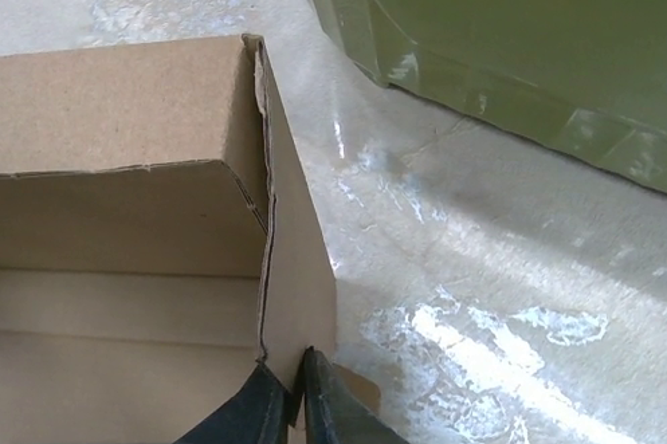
Do I correct left or right to get aligned with the brown corrugated cardboard paper box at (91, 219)? Format: JSON
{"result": "left"}

How far forward along the tool axis does the brown corrugated cardboard paper box sit relative to the gripper's fingertips, in meters? Format: JSON
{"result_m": 0.034}

